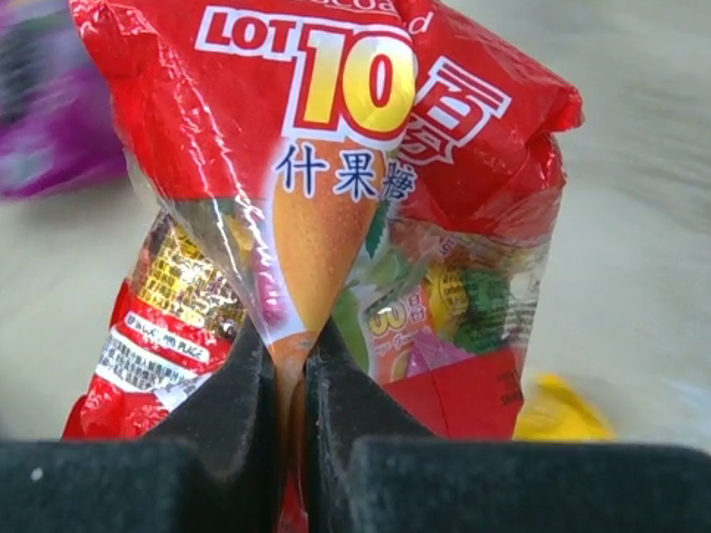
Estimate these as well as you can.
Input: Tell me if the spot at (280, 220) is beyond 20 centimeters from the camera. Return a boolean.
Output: False
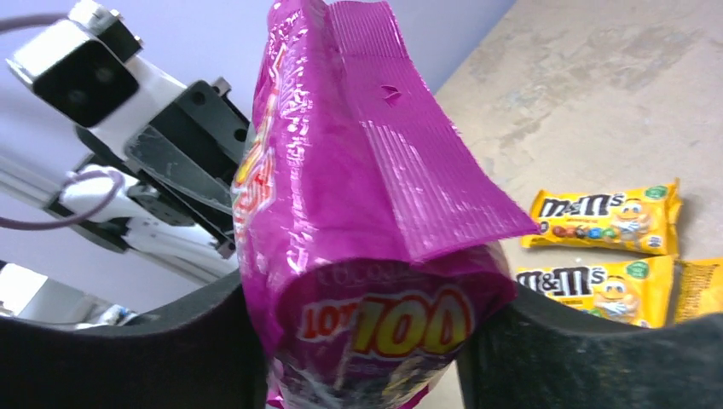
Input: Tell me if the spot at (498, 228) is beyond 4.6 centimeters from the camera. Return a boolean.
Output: True
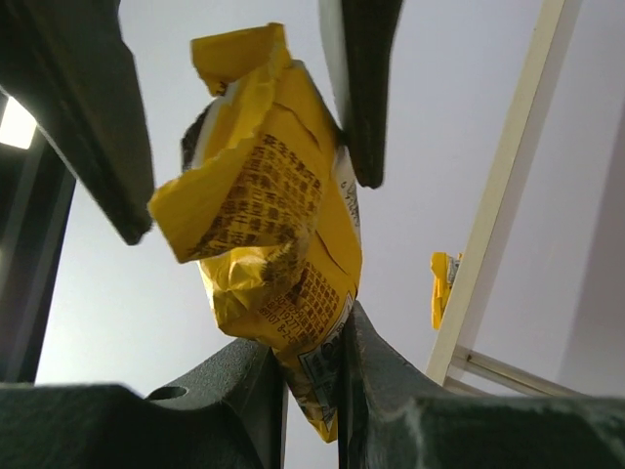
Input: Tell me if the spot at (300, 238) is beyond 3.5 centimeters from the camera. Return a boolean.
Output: True
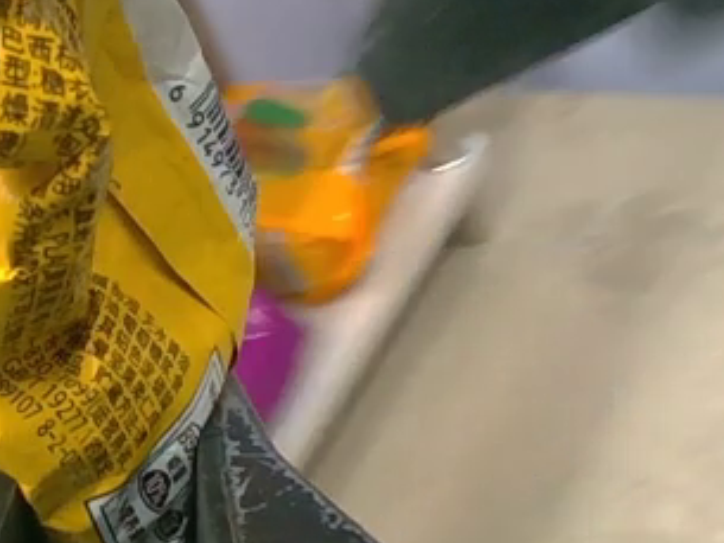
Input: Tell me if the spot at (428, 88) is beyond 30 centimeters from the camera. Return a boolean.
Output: False
